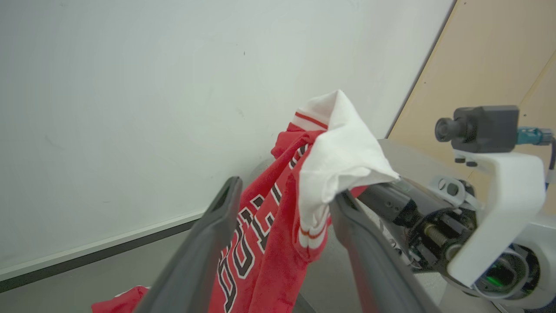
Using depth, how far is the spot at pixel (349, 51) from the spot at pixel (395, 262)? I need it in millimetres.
approximately 953mm
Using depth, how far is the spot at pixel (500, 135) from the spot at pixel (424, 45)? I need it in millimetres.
approximately 1516mm
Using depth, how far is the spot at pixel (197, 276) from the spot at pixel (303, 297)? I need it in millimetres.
approximately 573mm
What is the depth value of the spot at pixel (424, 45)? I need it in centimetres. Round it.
approximately 125cm
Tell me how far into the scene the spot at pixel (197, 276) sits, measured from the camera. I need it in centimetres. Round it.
approximately 6cm
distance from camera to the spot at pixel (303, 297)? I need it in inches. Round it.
approximately 21in
